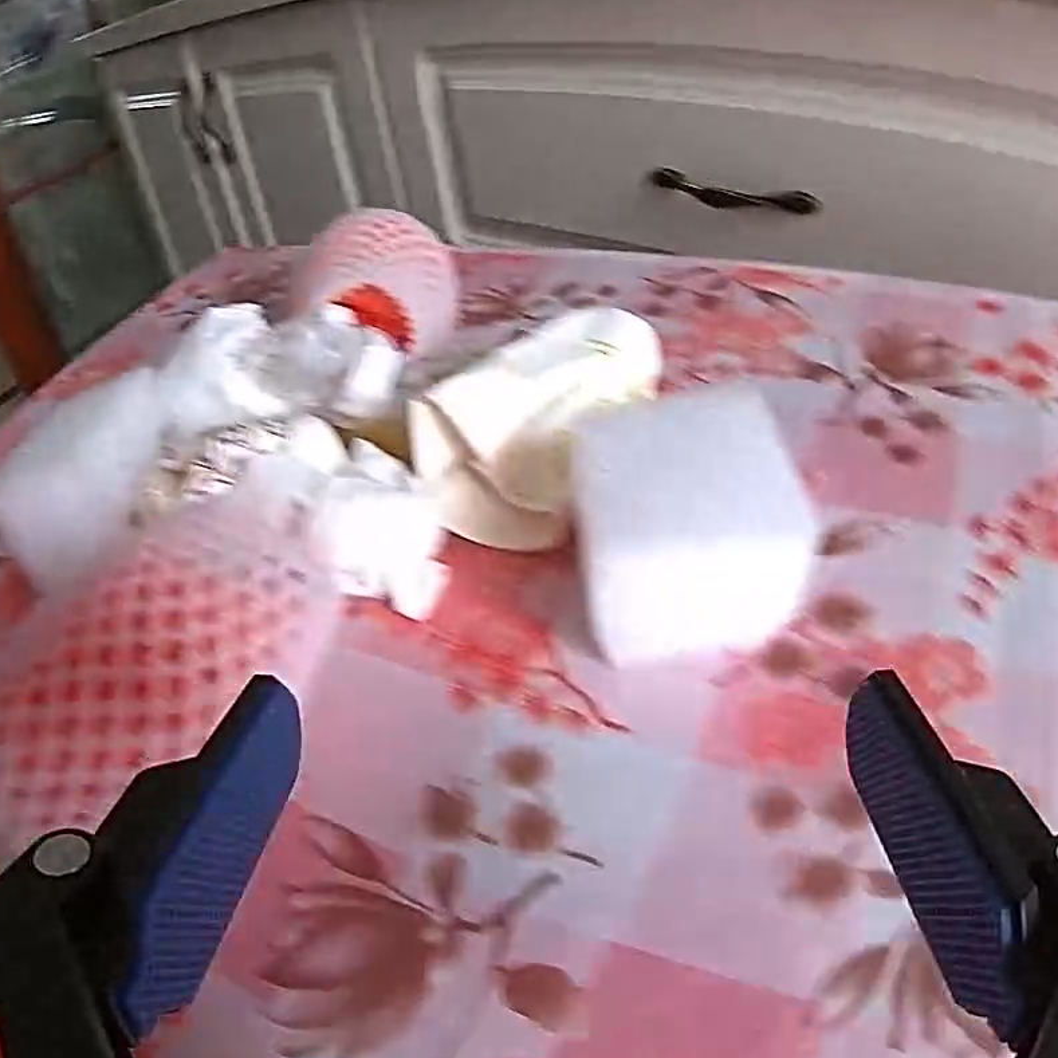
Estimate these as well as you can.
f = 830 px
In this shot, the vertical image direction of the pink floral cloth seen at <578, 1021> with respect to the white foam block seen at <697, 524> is down.
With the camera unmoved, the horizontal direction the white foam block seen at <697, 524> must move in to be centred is left.
